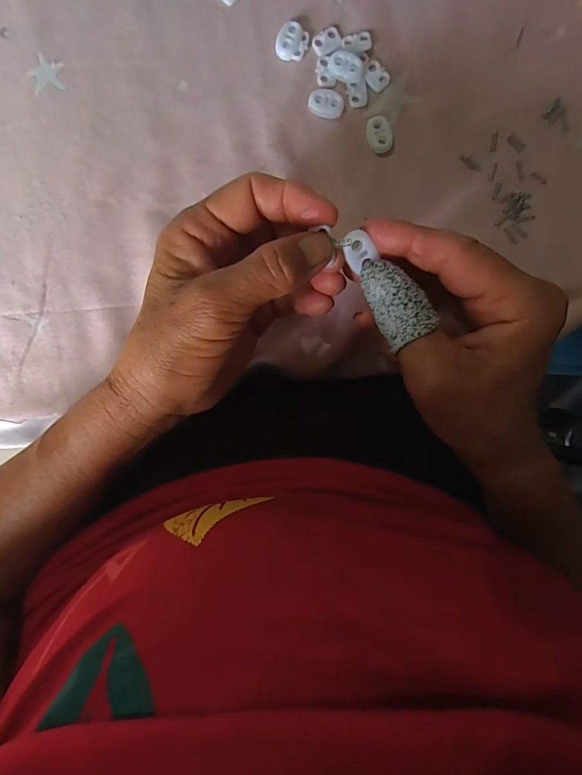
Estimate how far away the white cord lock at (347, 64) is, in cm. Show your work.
Opposite edges: (327, 66), (363, 66)
Real size ~ 2.3 cm
Apparent size = 363 - 327 = 36 px
Focal length ~ 400 px
Distance = focal length * real size / apparent size = 400 * 2.3 / 36 = 25.6 cm
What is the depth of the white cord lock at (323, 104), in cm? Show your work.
Opposite edges: (307, 104), (344, 104)
Real size ~ 2.3 cm
Apparent size = 344 - 307 = 37 px
Distance = focal length * real size / apparent size = 400 * 2.3 / 37 = 24.9 cm
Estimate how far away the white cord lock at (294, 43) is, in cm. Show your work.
Opposite edges: (292, 20), (292, 61)
Real size ~ 2.6 cm
Apparent size = 61 - 20 = 41 px
Distance = focal length * real size / apparent size = 400 * 2.6 / 41 = 25.4 cm
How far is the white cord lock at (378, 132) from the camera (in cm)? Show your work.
Opposite edges: (379, 115), (379, 155)
Real size ~ 2.6 cm
Apparent size = 155 - 115 = 40 px
Distance = focal length * real size / apparent size = 400 * 2.6 / 40 = 26.0 cm
